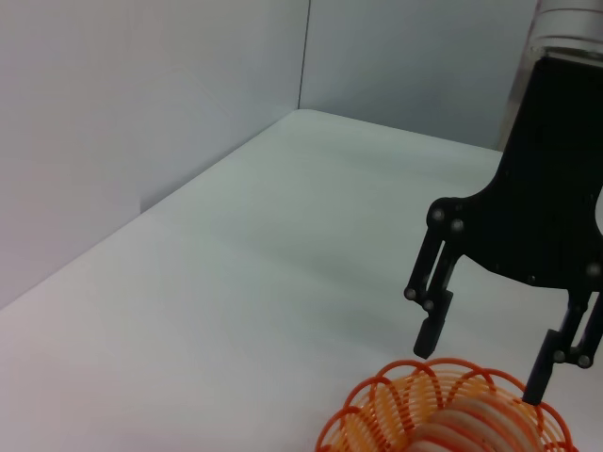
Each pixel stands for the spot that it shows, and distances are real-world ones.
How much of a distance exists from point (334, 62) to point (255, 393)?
60.2 centimetres

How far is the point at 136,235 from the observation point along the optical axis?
1.755 ft

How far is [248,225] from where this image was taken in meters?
0.566

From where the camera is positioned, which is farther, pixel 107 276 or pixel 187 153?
pixel 187 153

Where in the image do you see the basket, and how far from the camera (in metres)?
[377,414], 0.332 metres

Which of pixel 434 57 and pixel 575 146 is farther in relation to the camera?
pixel 434 57

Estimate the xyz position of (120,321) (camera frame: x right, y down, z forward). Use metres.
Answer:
(-0.132, 0.070, 0.434)

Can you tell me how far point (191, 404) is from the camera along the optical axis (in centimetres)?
37.2

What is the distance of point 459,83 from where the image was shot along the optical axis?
0.851 metres

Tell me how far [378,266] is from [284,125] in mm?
349

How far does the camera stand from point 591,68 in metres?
0.210

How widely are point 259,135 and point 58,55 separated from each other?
376mm

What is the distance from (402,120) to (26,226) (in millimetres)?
613

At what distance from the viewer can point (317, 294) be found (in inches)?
18.91

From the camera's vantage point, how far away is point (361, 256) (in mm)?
534

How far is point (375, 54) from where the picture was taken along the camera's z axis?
847mm

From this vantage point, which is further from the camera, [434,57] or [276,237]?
[434,57]

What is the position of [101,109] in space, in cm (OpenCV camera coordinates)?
(-15.7, -9.6, 46.7)
